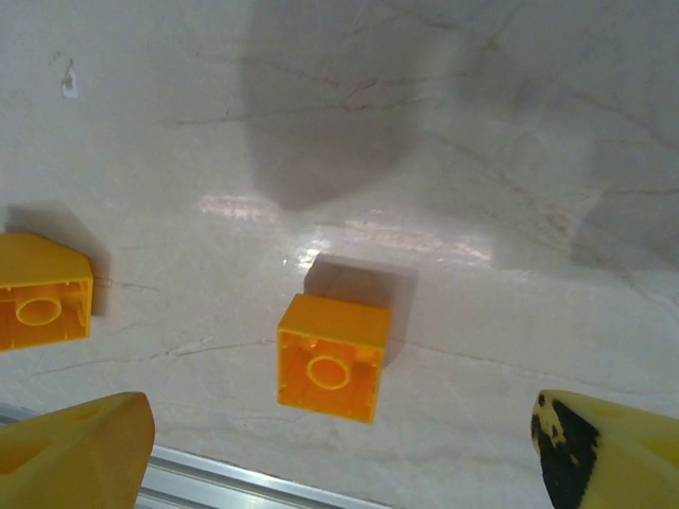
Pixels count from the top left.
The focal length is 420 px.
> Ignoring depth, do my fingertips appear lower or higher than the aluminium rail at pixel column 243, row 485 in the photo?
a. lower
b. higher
b
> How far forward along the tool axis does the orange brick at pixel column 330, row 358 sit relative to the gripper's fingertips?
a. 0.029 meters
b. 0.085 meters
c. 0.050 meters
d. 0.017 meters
a
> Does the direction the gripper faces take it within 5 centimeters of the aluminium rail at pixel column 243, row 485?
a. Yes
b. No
b
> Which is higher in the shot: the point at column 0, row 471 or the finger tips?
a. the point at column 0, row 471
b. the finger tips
b
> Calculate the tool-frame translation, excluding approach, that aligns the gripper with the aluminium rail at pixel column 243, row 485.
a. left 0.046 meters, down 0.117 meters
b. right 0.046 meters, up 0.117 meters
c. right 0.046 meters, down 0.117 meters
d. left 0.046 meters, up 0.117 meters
a
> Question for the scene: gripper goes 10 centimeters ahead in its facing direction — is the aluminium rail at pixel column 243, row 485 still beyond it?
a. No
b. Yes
a
